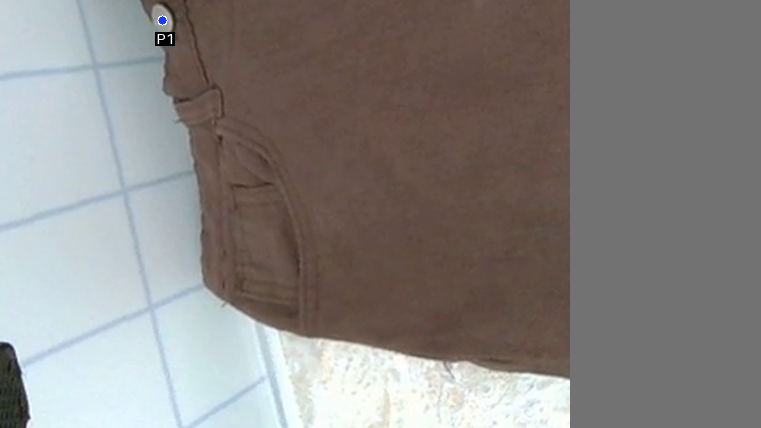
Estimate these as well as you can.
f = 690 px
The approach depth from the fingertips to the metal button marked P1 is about 10.9 in.
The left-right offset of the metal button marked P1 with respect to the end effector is 3.8 in to the left.
